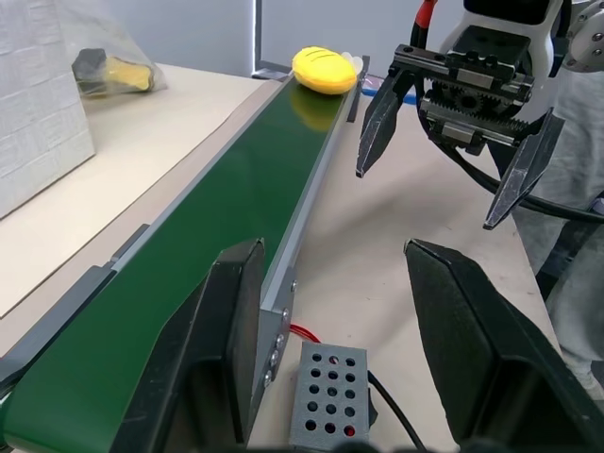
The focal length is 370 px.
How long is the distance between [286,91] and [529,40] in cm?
31.2

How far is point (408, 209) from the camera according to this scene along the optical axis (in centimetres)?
37.2

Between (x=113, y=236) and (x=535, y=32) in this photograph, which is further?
(x=113, y=236)

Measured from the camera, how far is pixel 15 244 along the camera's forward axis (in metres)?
0.285

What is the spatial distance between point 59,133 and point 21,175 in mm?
55

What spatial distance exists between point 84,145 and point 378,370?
351mm

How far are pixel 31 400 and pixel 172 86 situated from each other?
0.532 m

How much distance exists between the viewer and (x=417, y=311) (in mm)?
95

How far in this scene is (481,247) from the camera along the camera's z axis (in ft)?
1.108

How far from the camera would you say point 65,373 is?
15.4 centimetres

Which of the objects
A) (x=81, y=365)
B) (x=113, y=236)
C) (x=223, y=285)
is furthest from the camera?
(x=113, y=236)

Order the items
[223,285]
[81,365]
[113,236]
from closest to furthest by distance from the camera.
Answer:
1. [223,285]
2. [81,365]
3. [113,236]

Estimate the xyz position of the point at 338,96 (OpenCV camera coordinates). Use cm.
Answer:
(4.5, -16.0, 45.4)

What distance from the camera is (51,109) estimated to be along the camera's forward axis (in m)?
0.330

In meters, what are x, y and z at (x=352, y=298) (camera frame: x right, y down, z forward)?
(0.038, 0.053, 0.277)

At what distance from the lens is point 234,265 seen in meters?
0.078

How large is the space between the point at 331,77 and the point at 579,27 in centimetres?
27.1

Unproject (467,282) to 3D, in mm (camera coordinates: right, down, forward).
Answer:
(32, 11, 72)

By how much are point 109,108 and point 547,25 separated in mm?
490

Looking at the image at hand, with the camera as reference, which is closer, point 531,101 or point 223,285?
point 223,285

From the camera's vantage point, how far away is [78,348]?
0.535 feet

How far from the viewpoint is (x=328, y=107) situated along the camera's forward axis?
0.420m

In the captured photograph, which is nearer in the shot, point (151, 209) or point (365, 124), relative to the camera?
point (365, 124)
